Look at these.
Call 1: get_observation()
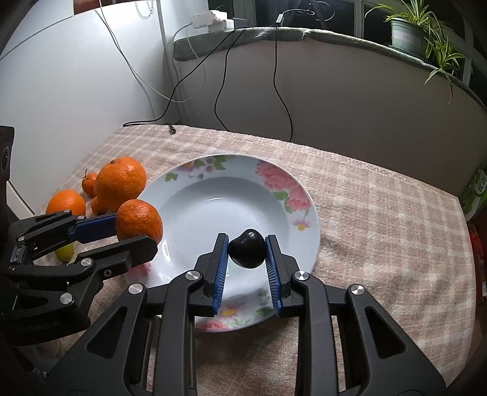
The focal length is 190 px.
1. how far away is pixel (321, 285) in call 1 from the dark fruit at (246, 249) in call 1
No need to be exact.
Straight line: 5 centimeters.
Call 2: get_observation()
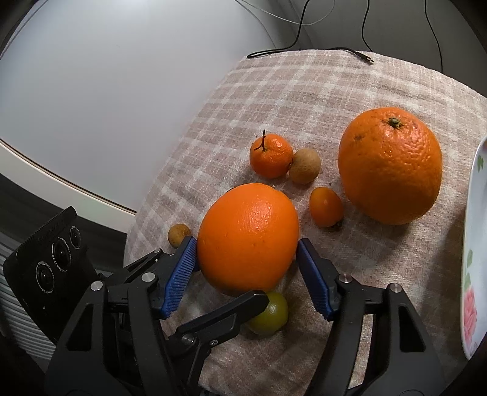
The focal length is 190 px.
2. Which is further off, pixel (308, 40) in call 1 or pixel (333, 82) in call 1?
I'd go with pixel (333, 82) in call 1.
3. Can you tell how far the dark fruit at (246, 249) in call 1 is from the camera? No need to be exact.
Maybe 11 centimeters.
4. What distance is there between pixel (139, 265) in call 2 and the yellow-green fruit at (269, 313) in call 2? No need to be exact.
Looks like 12 centimeters.
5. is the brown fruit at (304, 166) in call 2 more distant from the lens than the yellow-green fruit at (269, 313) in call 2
Yes
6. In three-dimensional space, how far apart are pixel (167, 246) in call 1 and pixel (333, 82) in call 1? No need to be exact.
Approximately 50 centimeters.
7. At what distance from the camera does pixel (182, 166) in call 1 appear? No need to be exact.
Estimated at 21 centimeters.
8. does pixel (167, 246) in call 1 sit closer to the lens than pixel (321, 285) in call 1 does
No
